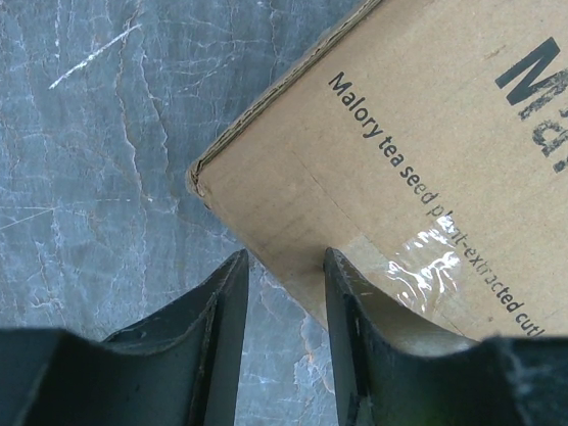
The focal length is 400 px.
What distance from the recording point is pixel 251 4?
218mm

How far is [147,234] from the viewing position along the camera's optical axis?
0.263 m

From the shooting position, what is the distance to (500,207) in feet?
0.460

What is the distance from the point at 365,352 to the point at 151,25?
0.728ft

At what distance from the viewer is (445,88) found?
0.129 metres

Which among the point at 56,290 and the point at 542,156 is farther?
the point at 56,290

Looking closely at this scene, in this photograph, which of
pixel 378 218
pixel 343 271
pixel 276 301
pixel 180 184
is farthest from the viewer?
pixel 276 301

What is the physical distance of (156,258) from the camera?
26.8 centimetres

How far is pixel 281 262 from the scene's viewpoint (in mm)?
151

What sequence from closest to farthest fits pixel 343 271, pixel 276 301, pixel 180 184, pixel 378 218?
1. pixel 343 271
2. pixel 378 218
3. pixel 180 184
4. pixel 276 301

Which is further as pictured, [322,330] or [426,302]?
[322,330]

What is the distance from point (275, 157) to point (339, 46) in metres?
0.042

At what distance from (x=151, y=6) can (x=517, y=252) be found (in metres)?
0.220

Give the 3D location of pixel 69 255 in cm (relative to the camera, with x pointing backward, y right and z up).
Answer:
(-27.1, -14.4, -2.9)

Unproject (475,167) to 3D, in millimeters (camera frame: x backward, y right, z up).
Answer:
(-136, 66, 16)

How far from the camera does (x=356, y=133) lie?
0.442 ft

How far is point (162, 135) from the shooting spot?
0.797ft

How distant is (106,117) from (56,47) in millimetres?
47

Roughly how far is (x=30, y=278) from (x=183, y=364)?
26.8 cm

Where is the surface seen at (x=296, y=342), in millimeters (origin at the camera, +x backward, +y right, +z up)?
(-282, 9, -91)

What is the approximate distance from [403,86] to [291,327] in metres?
0.194

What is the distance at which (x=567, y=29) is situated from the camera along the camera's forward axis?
0.400 ft

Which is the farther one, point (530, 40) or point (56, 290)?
point (56, 290)
